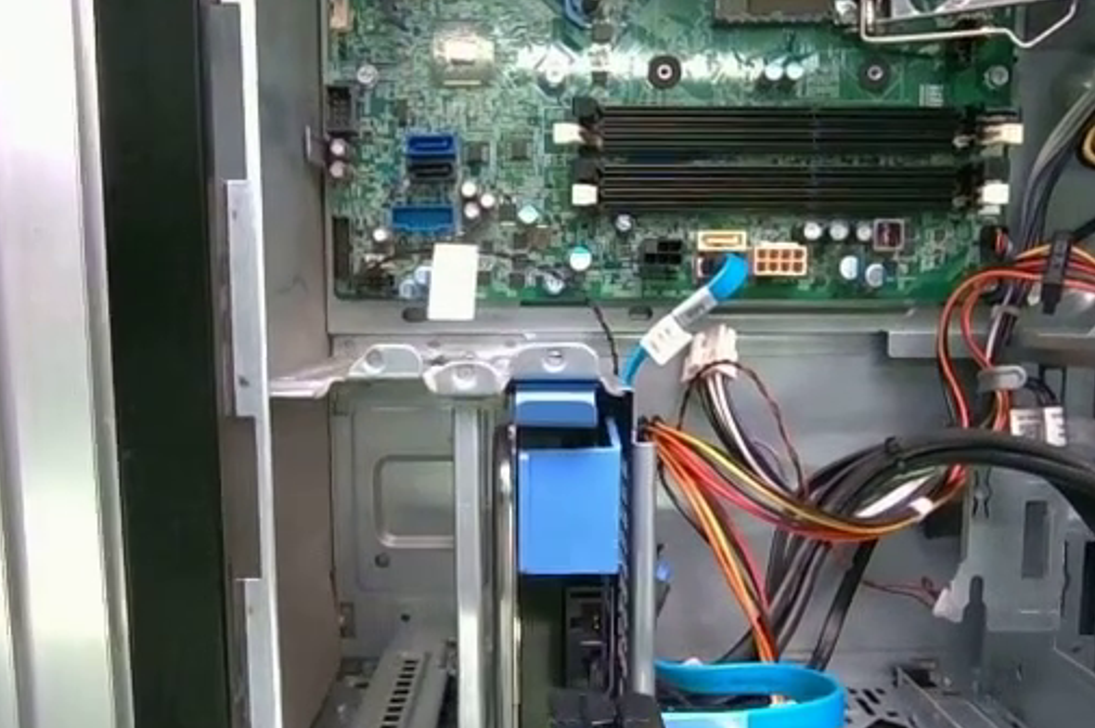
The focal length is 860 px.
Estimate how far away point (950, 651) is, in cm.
34.4
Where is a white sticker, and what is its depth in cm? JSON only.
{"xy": [456, 261], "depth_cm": 25.7}
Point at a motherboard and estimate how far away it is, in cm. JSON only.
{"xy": [606, 79], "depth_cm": 30.4}
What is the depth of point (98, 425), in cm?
33.7
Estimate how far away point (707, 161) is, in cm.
30.6
